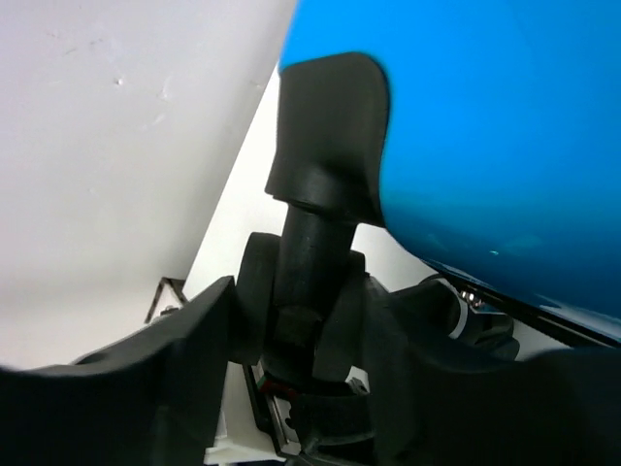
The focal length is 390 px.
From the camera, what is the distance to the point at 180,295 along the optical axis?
63.2 cm

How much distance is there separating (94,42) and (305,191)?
52.0 centimetres

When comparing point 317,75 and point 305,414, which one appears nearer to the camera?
point 317,75

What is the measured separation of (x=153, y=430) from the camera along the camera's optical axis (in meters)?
0.07

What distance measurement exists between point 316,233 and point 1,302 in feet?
2.09

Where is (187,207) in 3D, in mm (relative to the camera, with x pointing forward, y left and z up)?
(644, 209, 48)

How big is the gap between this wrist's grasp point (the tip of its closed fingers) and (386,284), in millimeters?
211

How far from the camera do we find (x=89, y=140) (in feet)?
1.74

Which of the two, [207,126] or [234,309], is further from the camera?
[207,126]

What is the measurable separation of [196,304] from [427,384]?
0.07 m

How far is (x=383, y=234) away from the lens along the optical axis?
361 mm

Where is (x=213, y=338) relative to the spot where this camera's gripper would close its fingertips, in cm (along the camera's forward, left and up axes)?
(-3.4, 2.4, -1.2)

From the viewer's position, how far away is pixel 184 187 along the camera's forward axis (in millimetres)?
627

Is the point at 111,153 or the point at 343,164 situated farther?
the point at 111,153

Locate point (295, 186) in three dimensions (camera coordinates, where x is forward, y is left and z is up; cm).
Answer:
(11.9, 0.5, 1.5)

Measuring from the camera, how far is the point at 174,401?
0.08m

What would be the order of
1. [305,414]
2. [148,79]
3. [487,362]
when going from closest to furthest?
[487,362]
[305,414]
[148,79]

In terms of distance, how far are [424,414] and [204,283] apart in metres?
0.55

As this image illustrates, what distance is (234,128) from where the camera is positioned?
2.060ft

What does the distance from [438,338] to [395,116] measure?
0.05 metres

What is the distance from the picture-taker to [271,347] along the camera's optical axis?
141 millimetres

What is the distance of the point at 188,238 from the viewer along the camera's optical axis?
66.8 cm

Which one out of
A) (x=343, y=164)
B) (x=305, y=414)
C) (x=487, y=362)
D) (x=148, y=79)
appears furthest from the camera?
(x=148, y=79)

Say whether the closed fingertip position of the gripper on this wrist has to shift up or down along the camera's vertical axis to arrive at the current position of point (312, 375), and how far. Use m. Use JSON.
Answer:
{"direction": "down", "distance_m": 0.031}

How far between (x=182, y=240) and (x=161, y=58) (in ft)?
0.94

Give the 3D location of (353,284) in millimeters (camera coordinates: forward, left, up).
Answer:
(133, -14, -17)

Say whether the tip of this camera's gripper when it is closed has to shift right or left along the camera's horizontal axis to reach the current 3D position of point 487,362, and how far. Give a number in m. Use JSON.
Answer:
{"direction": "right", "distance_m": 0.036}
